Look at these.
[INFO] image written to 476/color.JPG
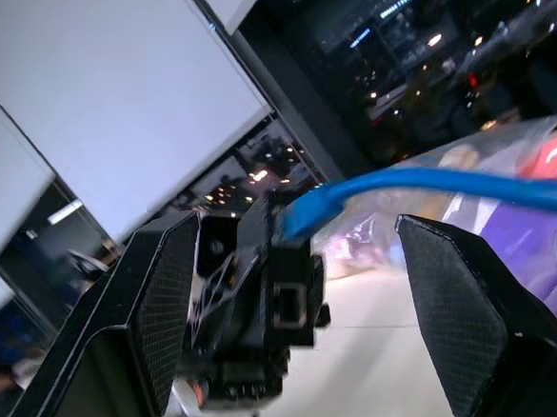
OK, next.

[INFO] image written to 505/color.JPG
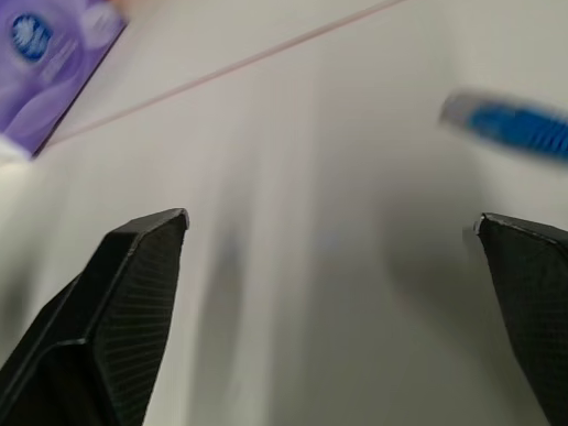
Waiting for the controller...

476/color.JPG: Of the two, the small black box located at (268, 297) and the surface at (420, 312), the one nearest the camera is the surface at (420, 312).
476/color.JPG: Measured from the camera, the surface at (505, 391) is 6.4 cm away.
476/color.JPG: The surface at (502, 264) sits 7.4 cm from the camera.
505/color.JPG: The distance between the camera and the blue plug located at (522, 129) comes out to 11.4 cm.
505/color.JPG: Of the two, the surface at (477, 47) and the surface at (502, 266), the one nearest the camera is the surface at (502, 266).
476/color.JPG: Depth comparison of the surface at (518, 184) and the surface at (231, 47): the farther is the surface at (231, 47).
